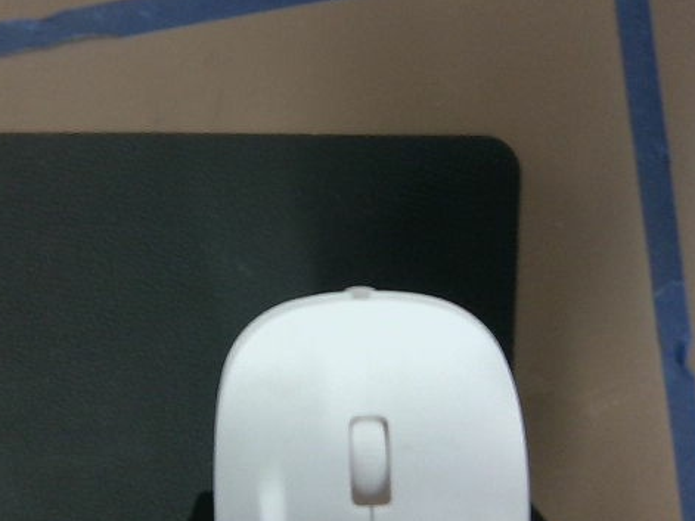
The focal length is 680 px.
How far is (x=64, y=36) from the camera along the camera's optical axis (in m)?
0.187

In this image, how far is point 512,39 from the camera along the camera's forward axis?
196mm

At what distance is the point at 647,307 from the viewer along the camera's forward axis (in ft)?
0.683

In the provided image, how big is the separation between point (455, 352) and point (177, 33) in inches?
4.78

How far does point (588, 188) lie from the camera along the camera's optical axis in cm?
20.3

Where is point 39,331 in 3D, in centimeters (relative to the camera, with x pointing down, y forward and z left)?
(2.1, 19.4, 9.0)

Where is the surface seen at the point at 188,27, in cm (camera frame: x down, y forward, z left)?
(-6.5, 18.9, 4.4)

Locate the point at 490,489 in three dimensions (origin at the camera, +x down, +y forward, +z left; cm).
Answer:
(4.3, 13.0, -2.7)

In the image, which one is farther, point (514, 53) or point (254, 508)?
point (514, 53)

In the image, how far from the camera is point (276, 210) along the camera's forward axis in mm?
196

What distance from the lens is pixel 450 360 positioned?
128mm

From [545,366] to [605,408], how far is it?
0.023m

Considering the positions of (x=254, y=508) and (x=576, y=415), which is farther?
(x=576, y=415)

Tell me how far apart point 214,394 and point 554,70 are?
0.136 meters

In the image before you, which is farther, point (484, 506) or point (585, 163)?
point (585, 163)

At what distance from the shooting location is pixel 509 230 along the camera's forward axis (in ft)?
0.662

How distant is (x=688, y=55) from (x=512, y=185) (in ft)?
0.204

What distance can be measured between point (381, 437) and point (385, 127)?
99 millimetres

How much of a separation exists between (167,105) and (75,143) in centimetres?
2.8

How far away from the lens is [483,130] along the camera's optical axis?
0.651 feet

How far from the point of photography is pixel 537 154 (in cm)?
20.0
